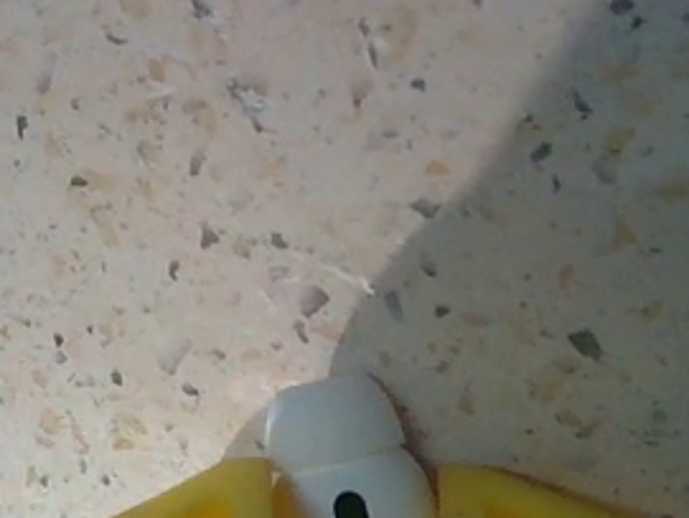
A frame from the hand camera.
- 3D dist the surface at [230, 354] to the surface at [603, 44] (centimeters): 4.9
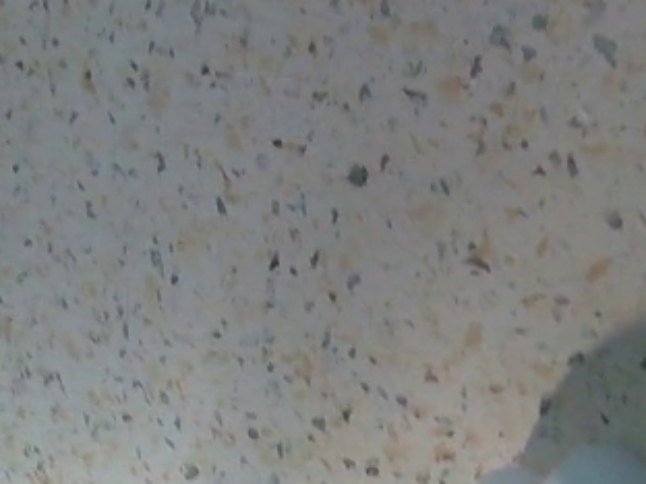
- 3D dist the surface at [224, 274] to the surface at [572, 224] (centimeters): 6.7
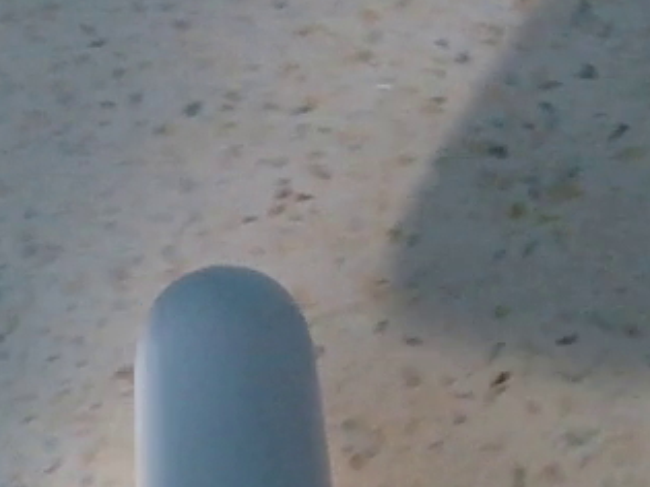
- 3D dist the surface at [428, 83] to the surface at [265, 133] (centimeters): 3.0
